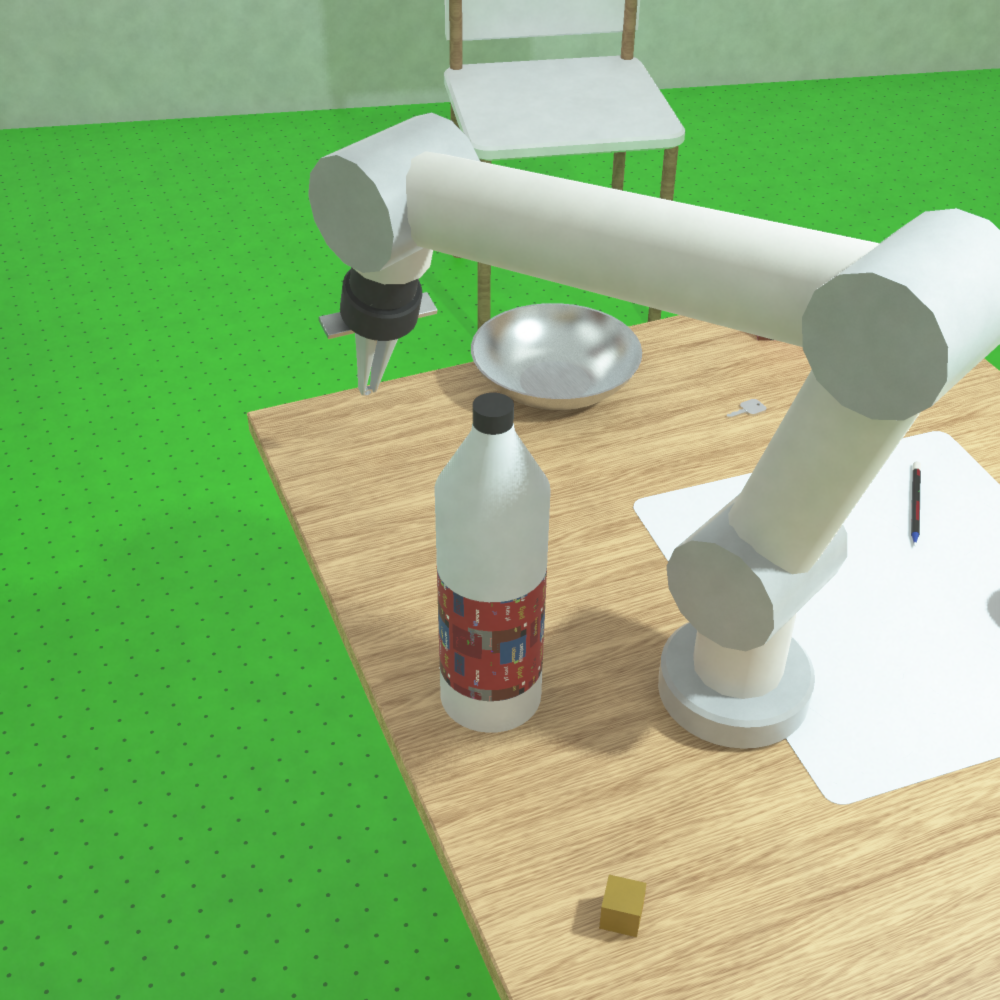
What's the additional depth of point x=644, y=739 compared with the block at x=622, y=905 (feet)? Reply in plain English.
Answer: by 0.5 ft
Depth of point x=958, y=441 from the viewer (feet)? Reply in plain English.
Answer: About 4.7 ft.
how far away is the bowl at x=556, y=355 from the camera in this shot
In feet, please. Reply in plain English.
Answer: The bowl at x=556, y=355 sits about 5.0 ft away.
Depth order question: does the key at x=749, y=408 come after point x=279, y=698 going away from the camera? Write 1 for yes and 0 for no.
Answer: 0
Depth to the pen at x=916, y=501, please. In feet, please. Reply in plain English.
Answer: Roughly 4.4 ft.
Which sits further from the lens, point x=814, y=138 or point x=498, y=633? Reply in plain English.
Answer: Point x=814, y=138 lies farther out.
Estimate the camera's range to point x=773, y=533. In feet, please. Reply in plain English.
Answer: It's about 3.2 ft away.
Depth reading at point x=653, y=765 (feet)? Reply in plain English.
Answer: The camera is 3.6 ft from point x=653, y=765.
